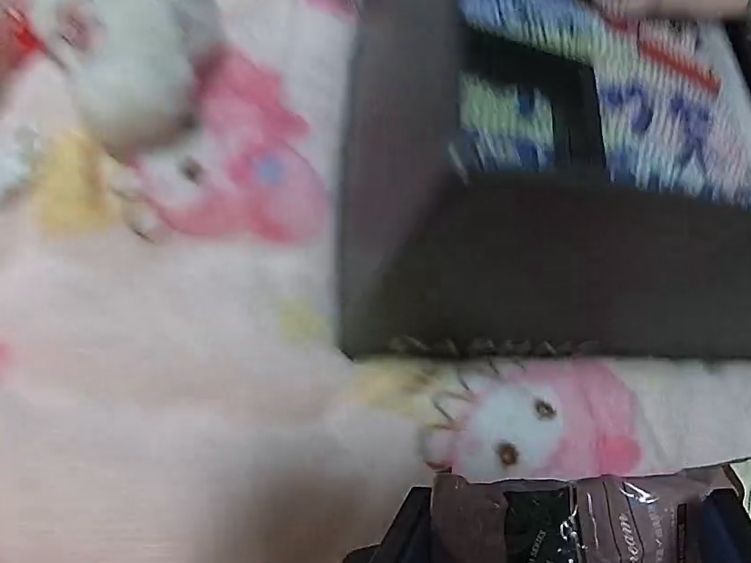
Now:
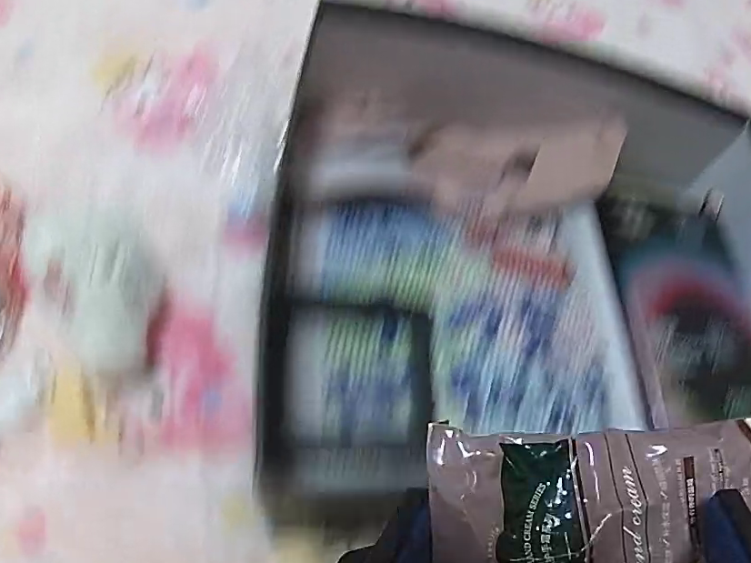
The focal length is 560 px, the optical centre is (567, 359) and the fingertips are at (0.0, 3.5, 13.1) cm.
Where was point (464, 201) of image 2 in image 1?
out of view
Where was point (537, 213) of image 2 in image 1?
[677, 19]
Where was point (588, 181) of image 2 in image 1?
[727, 1]
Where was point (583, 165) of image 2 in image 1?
out of view
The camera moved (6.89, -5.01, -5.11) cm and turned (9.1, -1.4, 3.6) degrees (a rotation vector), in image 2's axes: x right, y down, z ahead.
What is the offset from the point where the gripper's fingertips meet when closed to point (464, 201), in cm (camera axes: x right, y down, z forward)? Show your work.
Same point in image 1: out of view, so can't triangulate
Estimated depth: about 29.3 cm
Right of the camera: about -5.6 cm
Down from the camera: about -8.6 cm
From the fingertips = (right, down, depth) - fingertips = (-5.6, -8.6, 29.3) - (0.0, 3.5, 13.1) = (-5.6, -12.1, 16.2) cm
Would closing now pinch that exact spot? no
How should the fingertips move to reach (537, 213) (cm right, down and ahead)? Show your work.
Same point in image 1: (677, 19)
Lens distortion: too large to triangulate
Estimated depth: about 31.4 cm
Right of the camera: about -1.7 cm
Down from the camera: about -8.4 cm
From the fingertips = (right, down, depth) - fingertips = (-1.7, -8.4, 31.4) - (0.0, 3.5, 13.1) = (-1.7, -11.9, 18.3) cm
Would closing now pinch that exact spot? no
